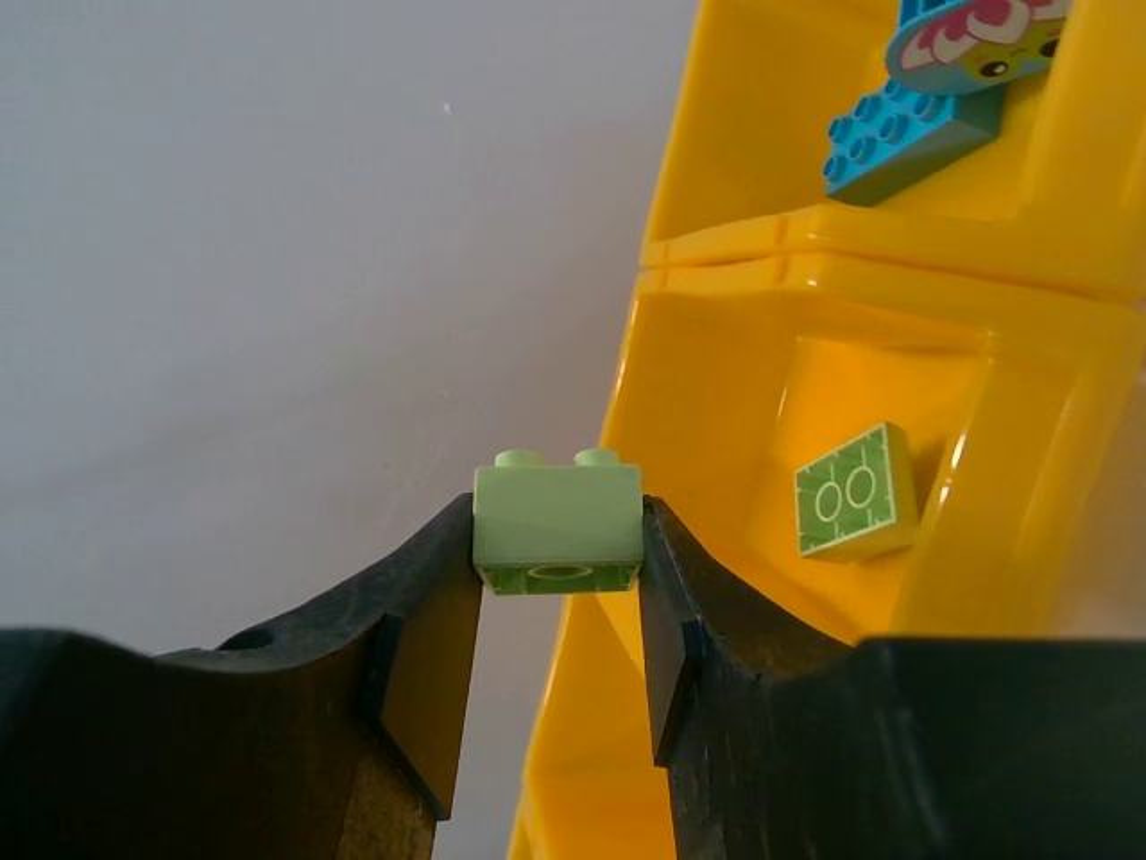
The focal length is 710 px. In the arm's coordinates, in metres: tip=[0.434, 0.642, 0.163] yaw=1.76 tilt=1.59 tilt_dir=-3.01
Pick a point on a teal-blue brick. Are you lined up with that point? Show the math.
Teal-blue brick: pixel (901, 135)
Spot straight below the gripper: (889, 581)
Error right in the image ~ 0.054 m
Error up in the image ~ 0.139 m
Image right, in the arm's axes = (cos(yaw), sin(yaw)) = (cos(1.76), sin(1.76)) = (-0.188, 0.982)
Image up, in the arm's axes = (-sin(yaw), cos(yaw)) = (-0.982, -0.188)
Move = error right * image right + error up * image up = 0.054 * (-0.188, 0.982) + 0.139 * (-0.982, -0.188) = (-0.147, 0.027) m
Target = tip + move = (0.434, 0.642) + (-0.147, 0.027) = (0.287, 0.669) m
Length of the move = sqrt((-0.147)**2 + 0.027**2) = 0.149 m
Lined up (within 0.02 m)? 0.149 >= 0.02, so no
